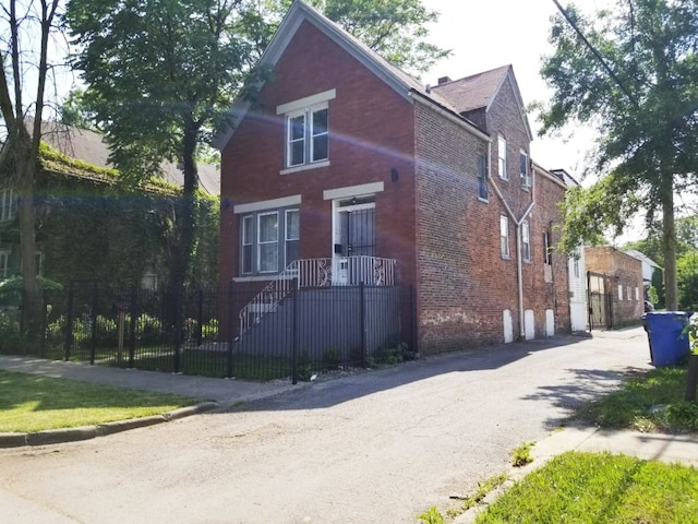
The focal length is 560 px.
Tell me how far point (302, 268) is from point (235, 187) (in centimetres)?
466

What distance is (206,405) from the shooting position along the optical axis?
8945 mm

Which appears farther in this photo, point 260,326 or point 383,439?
point 260,326

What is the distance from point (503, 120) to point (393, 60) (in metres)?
11.6

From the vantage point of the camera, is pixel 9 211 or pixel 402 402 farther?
pixel 9 211

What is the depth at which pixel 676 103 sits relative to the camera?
11930mm

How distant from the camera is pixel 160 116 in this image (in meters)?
17.5

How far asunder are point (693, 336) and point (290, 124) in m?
14.1

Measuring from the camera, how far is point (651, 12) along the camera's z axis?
13.5m

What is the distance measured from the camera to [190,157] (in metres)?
20.6

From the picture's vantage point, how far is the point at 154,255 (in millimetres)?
25734

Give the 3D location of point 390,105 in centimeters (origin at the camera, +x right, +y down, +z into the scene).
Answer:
(120, -447, 1595)

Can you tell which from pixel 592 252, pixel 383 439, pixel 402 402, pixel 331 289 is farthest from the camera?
pixel 592 252

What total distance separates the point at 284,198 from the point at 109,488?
13594mm

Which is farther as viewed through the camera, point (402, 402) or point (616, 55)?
point (616, 55)

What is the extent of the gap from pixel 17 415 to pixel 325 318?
6635 mm

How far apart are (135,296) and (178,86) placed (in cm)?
762

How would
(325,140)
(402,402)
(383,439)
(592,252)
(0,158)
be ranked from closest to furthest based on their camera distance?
1. (383,439)
2. (402,402)
3. (325,140)
4. (0,158)
5. (592,252)

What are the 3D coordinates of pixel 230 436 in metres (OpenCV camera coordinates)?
(-1.54, 2.26, 7.25)

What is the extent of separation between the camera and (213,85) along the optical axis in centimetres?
1841

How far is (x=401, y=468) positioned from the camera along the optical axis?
563 centimetres

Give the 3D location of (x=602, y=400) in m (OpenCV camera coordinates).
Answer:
(3.85, 2.10, 8.48)

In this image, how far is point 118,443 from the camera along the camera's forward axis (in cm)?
708
